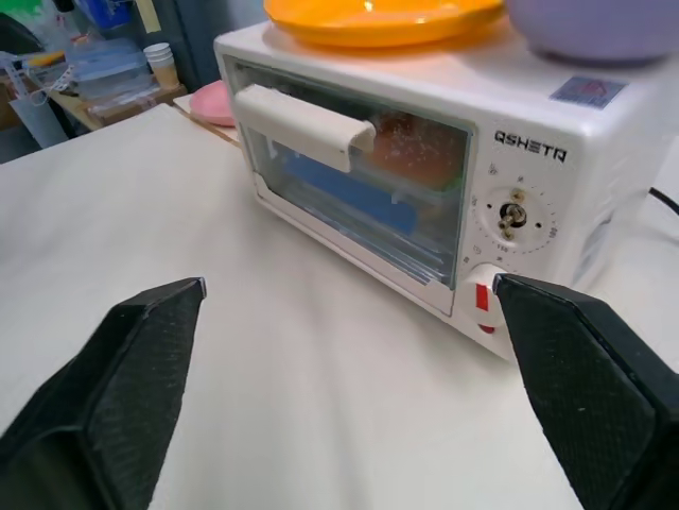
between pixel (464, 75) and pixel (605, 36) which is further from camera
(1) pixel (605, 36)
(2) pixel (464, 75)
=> 2
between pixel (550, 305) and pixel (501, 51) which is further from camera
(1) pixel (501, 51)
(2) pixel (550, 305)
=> 1
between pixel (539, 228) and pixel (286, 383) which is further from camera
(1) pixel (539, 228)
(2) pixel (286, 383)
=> 2
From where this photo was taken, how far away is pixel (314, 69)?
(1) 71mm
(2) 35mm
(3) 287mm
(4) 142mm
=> 3
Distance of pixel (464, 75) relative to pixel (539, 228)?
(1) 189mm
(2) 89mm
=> 2
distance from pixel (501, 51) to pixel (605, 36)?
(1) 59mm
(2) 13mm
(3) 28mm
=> 1
